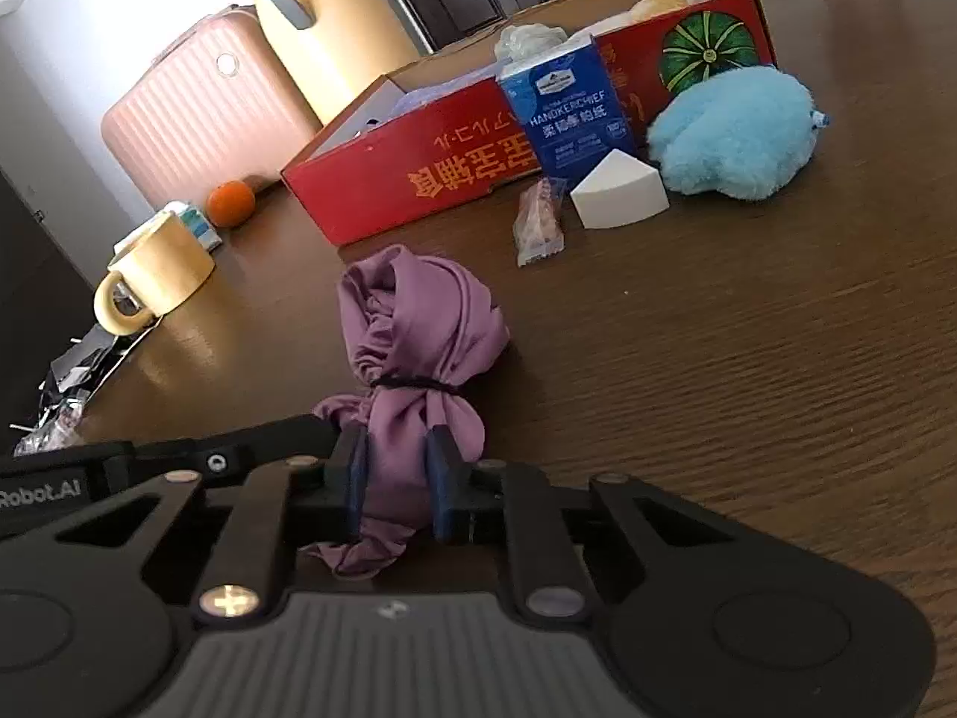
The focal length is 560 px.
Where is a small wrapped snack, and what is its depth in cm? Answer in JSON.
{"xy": [540, 225], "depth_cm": 25.6}
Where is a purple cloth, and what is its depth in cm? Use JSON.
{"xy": [424, 322], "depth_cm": 15.8}
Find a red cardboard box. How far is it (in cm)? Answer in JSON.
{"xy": [439, 166], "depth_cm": 33.7}
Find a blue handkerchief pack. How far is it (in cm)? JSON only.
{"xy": [566, 113], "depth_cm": 26.0}
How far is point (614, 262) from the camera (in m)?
0.225
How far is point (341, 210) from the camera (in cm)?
38.4
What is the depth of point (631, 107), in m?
0.271
